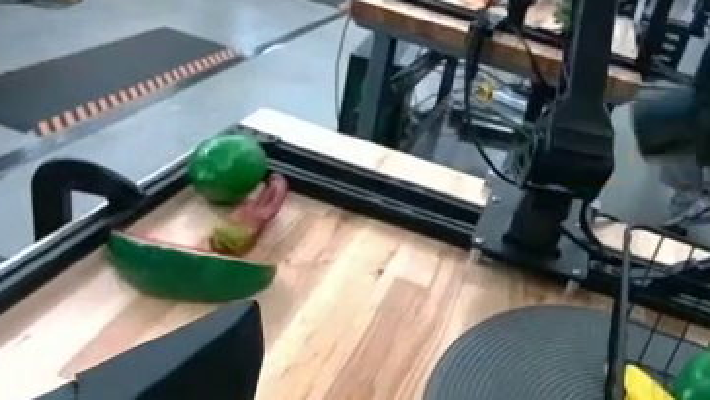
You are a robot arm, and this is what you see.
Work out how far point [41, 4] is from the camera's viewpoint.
378.1 centimetres
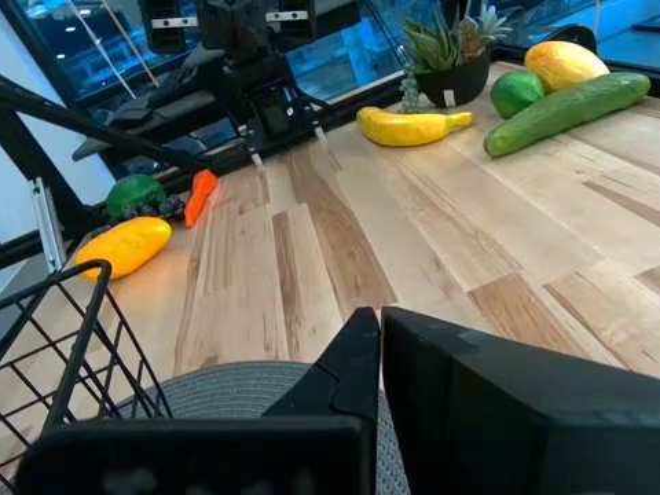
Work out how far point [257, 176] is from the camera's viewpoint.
65.0 centimetres
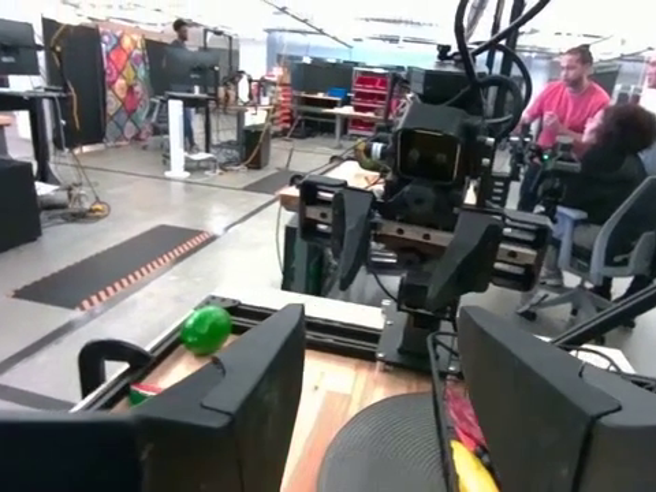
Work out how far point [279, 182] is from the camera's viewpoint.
556.1 centimetres
